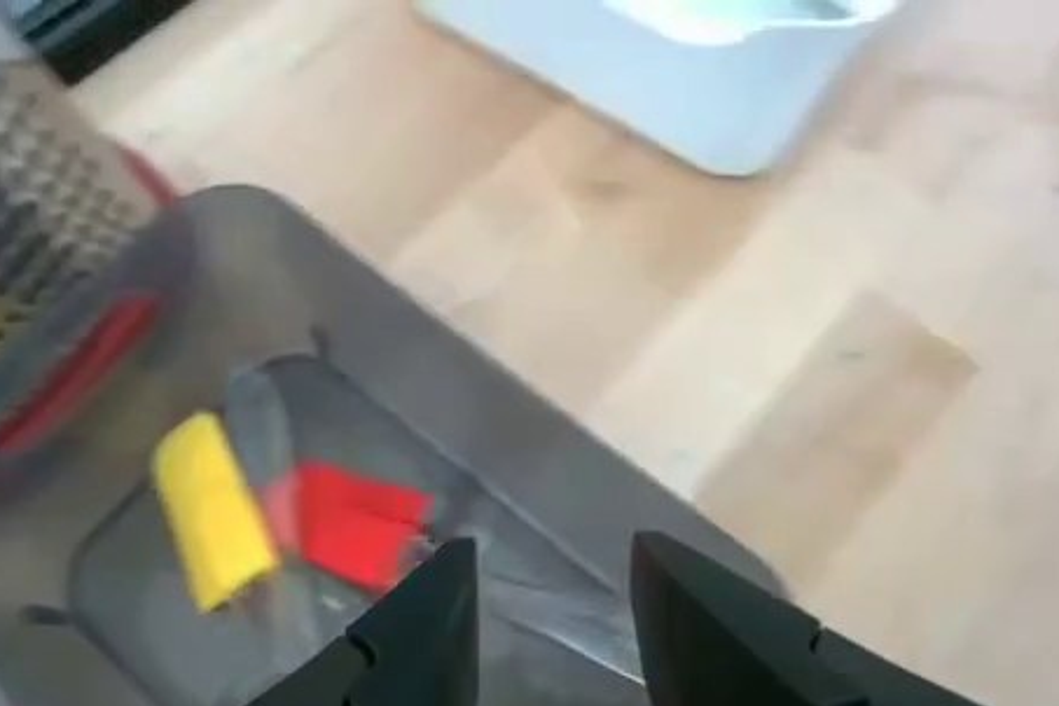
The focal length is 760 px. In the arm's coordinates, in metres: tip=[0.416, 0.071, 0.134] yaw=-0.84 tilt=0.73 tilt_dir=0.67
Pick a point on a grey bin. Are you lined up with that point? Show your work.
Grey bin: at (496, 506)
Going straight down, the gripper lands at: (490, 651)
Offset right in the picture: about 0.002 m
Offset up in the picture: about 0.047 m
Picture right, in the arm's axes = (cos(yaw), sin(yaw)) = (cos(-0.84), sin(-0.84)) = (0.667, -0.745)
Picture up, in the arm's axes = (-sin(yaw), cos(yaw)) = (0.745, 0.667)
Move = offset right * picture right + offset up * picture up = 0.002 * (0.667, -0.745) + 0.047 * (0.745, 0.667) = (0.036, 0.030) m
New position = tip + move = (0.416, 0.071) + (0.036, 0.030) = (0.452, 0.101) m
Length of the move = sqrt(0.036^2 + 0.030^2) = 0.047 m
Lined up (within 0.02 m)? 0.047 >= 0.02, so no
